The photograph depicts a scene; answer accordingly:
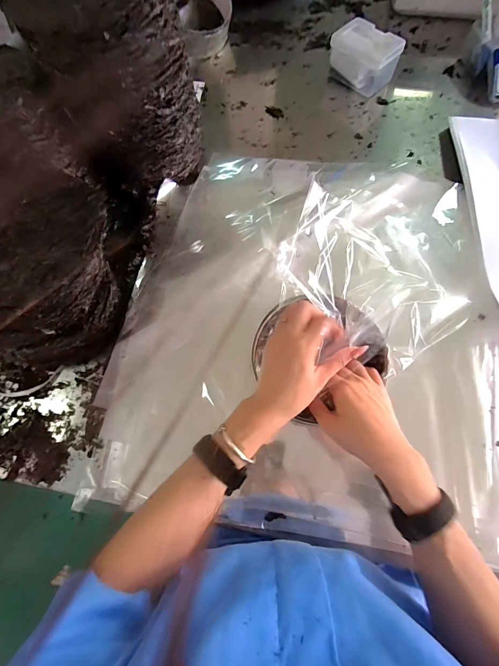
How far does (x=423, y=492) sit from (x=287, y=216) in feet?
1.416

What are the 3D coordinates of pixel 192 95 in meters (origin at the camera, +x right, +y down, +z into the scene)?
(-0.090, -0.378, 0.510)

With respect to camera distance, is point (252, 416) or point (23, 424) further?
point (23, 424)

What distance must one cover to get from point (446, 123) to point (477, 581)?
767 mm

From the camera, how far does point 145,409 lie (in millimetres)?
471

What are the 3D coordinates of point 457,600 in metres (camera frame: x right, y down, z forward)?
(0.196, 0.251, 0.301)

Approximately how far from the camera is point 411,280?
506mm

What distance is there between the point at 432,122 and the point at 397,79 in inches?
5.93

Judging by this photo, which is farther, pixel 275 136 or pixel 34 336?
pixel 275 136

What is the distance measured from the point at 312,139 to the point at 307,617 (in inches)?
28.97

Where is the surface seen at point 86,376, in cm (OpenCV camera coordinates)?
(-25.5, 6.8, 50.0)

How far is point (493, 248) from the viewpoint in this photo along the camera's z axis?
52.1 centimetres

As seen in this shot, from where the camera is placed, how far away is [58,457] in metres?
0.458

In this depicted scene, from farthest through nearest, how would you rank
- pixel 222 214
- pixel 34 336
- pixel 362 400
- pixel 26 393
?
pixel 222 214 > pixel 26 393 > pixel 34 336 > pixel 362 400

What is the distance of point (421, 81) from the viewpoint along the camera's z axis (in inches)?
27.87

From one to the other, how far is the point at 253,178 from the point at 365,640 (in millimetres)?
633

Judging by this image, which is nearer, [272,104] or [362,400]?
[362,400]

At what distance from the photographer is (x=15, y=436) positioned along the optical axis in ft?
1.556

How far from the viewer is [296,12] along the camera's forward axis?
0.799 meters

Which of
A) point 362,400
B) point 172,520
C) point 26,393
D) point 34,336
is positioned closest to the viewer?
point 172,520

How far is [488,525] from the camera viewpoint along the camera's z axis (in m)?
0.409

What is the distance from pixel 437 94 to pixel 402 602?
90.7 centimetres

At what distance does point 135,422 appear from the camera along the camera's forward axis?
0.466 m
